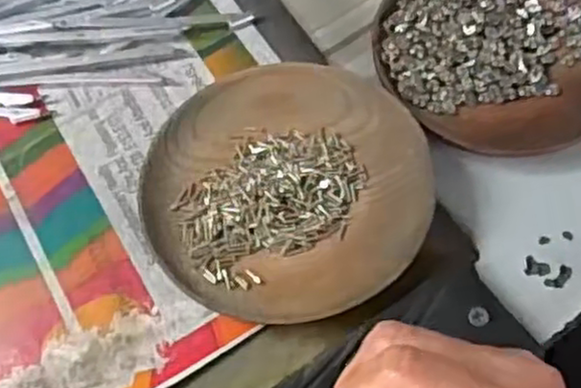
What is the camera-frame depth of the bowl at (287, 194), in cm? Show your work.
Edge pixels: (137, 194), (435, 194)
Actual size across the line of sight ≈ 12.5 cm
Size in the image = 435 - 137 = 298 px
Focal length ≈ 710 px
Distance = focal length × actual size / size in the image = 710 × 12.5 / 298 = 29.8 cm
